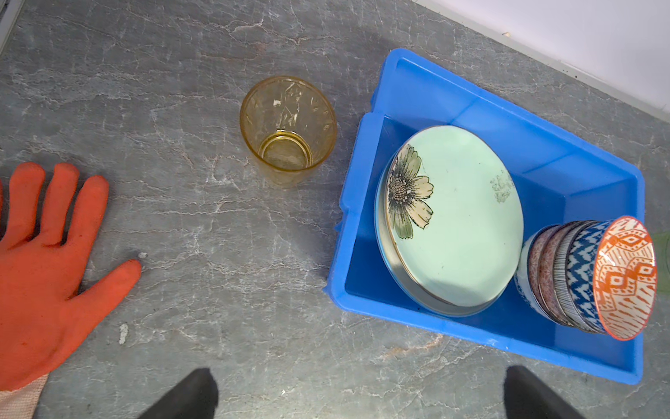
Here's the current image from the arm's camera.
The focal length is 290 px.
What is the direct line distance between the surface at (39, 268) and the surface at (176, 204)? 0.113m
Work out how far the surface at (43, 215) is from the surface at (212, 204). 0.135m
Compute the depth of the surface at (212, 204) in camera coordinates. 0.322m
If I drew a straight line from the surface at (421, 81) to the surface at (186, 346), how long would it be? 0.348m
Say the depth of the surface at (428, 312). 0.308m
Estimate the distance from the camera to the surface at (43, 215). 0.275m
